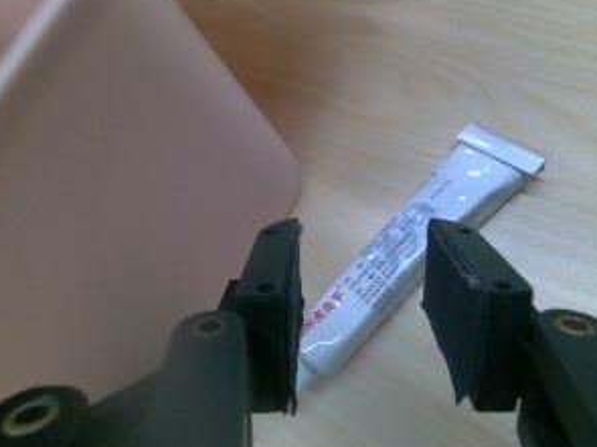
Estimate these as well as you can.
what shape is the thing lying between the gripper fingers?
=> long and narrow, with a flat crimped end
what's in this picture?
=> A white tube with printed text lies on a light wood surface between two dark gripper fingers, next to a large pinkish object with a rounded corner.
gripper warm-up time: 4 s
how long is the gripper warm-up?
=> The gripper warm-up is 4 s.
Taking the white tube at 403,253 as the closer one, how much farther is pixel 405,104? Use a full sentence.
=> Taking the white tube at 403,253 as the reference, pixel 405,104 is farther away by 3.1 centimeters.
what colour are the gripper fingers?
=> black or dark grey
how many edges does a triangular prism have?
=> nine
